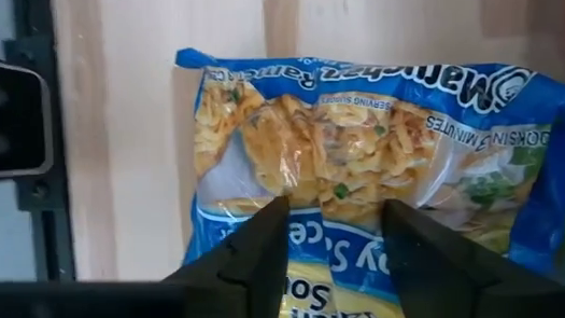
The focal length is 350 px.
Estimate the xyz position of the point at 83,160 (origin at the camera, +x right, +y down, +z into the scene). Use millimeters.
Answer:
(-88, 0, 161)

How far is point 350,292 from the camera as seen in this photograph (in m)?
0.104

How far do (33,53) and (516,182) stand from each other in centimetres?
19.4

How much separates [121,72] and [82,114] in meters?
0.026

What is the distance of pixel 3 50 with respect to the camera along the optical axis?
162 mm

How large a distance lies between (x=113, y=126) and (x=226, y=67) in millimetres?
73

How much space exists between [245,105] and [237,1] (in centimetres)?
6.0

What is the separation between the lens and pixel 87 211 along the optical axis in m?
0.163

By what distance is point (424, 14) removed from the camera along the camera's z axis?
0.131m

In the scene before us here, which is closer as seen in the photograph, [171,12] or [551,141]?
[551,141]

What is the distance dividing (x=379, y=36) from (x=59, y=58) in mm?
138

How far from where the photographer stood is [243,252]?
0.070m

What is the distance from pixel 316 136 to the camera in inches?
3.88

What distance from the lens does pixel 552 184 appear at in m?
0.085

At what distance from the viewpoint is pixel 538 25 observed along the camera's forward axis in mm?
125

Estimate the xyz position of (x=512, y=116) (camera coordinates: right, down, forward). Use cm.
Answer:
(6.0, -1.1, 8.7)

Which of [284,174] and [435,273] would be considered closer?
[435,273]

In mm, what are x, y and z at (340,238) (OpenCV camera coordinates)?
(17, 23, 100)

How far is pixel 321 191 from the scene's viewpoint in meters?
0.099

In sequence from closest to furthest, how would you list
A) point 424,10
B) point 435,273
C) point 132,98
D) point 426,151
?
point 435,273, point 426,151, point 424,10, point 132,98

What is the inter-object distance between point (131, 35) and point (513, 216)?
157mm

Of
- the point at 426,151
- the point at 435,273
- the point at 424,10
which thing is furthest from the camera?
the point at 424,10

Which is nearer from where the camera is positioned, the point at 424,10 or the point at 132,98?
the point at 424,10
